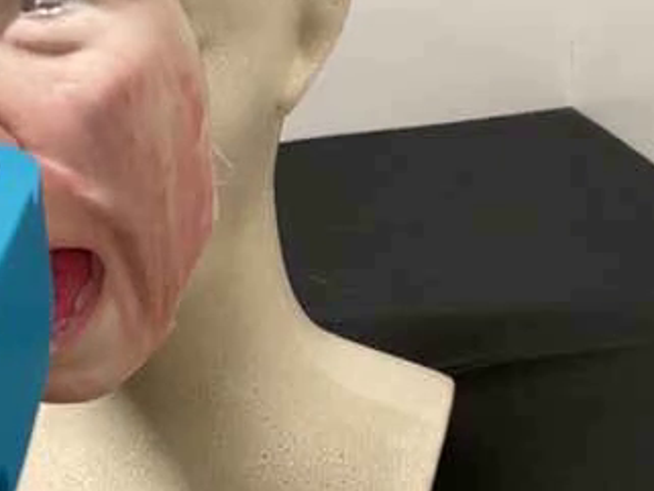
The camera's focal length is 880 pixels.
> Please tell me the depth of the surface at column 351, row 192 as seen from the camera. (Unit: mm) A rough figure will do. Return JSON.
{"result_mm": 885}
> Give the depth of the surface at column 131, row 384 relative to the camera. (Unit: mm) A rough figure will do. Return JSON.
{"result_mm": 345}
> Check which of the surface at column 216, row 149 and the surface at column 620, row 243 is farther from the camera. Return JSON.
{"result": "surface at column 620, row 243"}
> Depth comparison between the surface at column 80, row 86 and the surface at column 439, row 251: which is farther? Return JSON.
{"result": "surface at column 439, row 251"}
